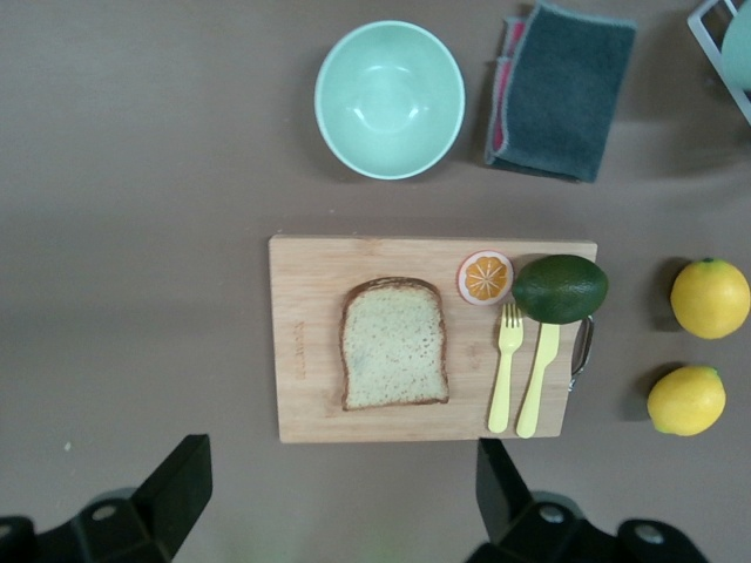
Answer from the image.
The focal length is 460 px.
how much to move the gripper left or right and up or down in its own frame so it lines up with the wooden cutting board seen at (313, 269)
5.0 cm to the left, then 4.1 cm up

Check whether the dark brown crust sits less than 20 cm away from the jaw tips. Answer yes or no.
No

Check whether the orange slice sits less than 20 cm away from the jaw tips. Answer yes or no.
No

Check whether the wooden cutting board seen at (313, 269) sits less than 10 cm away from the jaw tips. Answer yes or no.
No

